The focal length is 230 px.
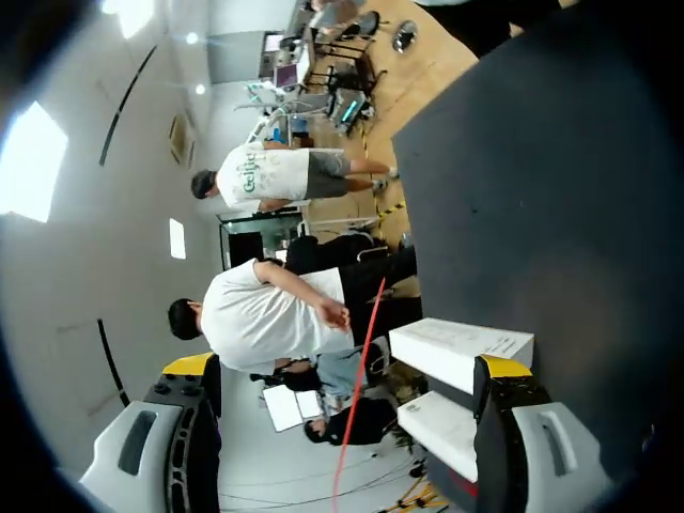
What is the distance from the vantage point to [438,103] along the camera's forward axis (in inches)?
13.86

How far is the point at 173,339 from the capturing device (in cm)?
220.8

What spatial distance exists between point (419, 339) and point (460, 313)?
0.339 feet

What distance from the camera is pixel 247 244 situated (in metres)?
2.003

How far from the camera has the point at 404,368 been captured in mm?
2073

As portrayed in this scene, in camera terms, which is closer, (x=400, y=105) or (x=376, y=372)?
(x=376, y=372)

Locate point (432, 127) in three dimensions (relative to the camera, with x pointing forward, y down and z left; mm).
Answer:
(390, -282, -178)

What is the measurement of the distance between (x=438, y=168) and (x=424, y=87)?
1398 millimetres

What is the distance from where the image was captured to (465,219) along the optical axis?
36.5cm

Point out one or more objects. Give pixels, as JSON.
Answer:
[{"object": "red tape", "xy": [361, 374]}]

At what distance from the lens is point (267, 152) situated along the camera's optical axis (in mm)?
1286

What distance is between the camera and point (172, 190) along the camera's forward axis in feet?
8.469

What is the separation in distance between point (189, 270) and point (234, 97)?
400.2cm

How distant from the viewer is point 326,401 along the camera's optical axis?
209.4cm

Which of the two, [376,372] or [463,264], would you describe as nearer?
[463,264]

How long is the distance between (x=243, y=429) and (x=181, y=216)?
3.799 m

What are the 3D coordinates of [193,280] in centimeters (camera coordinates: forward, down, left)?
(339.5, 34.7, 279.9)

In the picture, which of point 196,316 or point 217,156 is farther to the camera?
point 217,156
